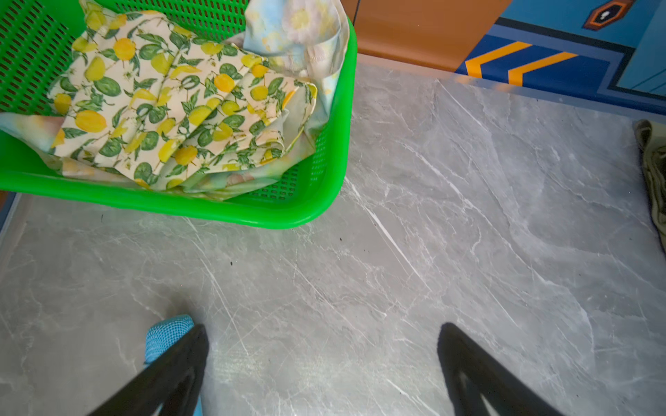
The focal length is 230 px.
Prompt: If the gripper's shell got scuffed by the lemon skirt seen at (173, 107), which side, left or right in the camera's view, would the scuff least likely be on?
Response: right

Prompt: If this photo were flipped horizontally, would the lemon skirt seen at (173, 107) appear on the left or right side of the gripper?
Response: right

